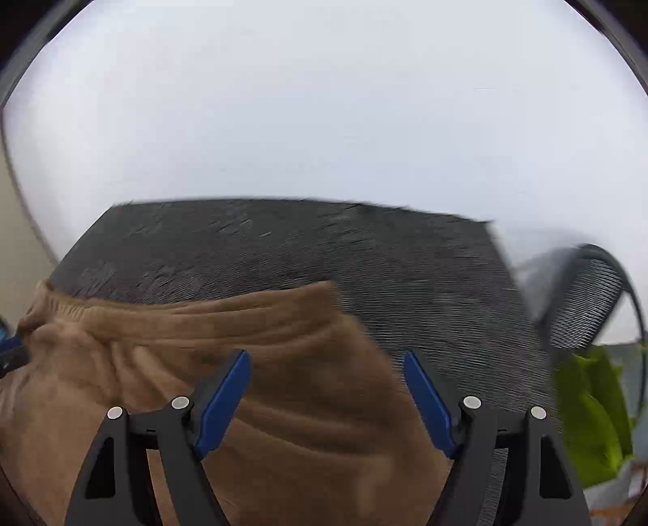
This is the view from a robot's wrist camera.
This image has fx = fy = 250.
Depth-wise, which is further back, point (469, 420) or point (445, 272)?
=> point (445, 272)
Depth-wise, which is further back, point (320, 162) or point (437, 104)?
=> point (320, 162)
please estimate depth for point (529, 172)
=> 11 inches
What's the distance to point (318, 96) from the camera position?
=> 10 inches
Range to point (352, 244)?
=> 12 inches
